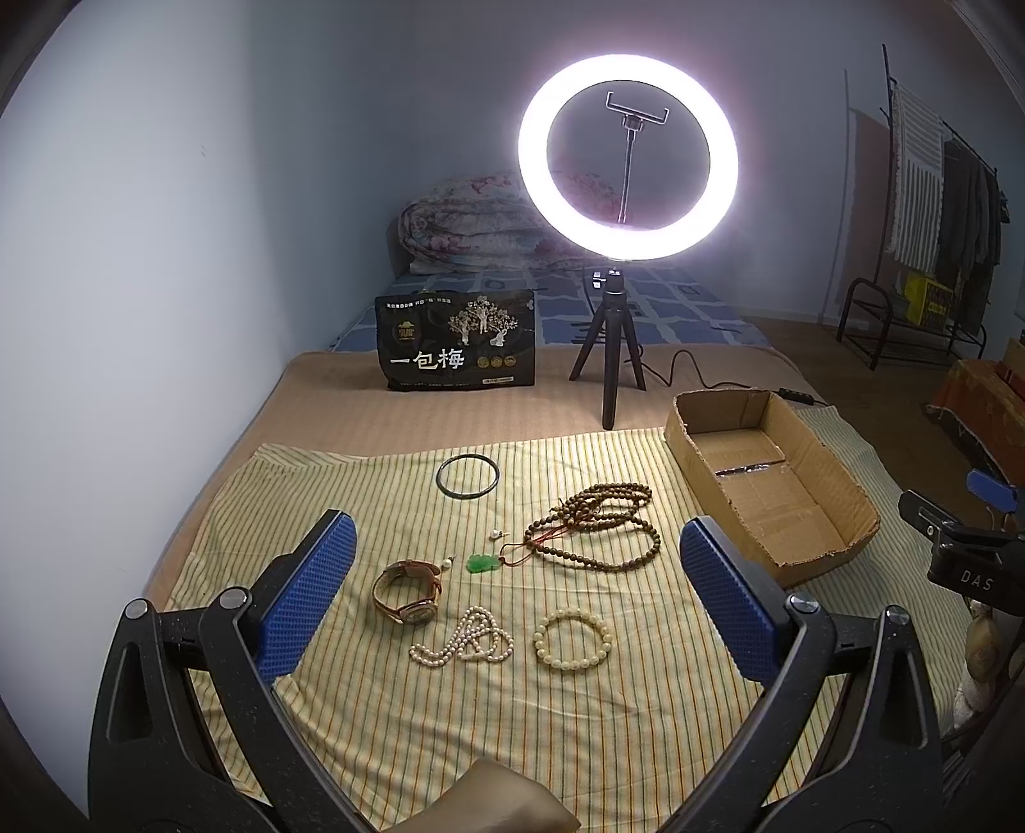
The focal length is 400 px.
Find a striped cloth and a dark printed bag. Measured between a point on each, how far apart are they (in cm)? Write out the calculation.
Striped cloth: at (649, 695), depth: about 22.6 cm
Dark printed bag: at (442, 339), depth: about 56.5 cm
Offset in the image plane: about 37.5 cm
Depth offset = 56.5 - 22.6 = 33.9 cm
Straight-line distance = sqrt(offset in the image plane^2 + depth offset^2) = sqrt(37.5^2 + 33.9^2) = 50.6 cm
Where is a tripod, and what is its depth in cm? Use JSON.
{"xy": [614, 316], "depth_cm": 49.1}
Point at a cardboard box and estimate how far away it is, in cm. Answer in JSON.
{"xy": [792, 507], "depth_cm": 35.8}
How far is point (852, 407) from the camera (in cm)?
108.5
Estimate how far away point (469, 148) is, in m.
1.289
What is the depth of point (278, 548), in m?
0.339
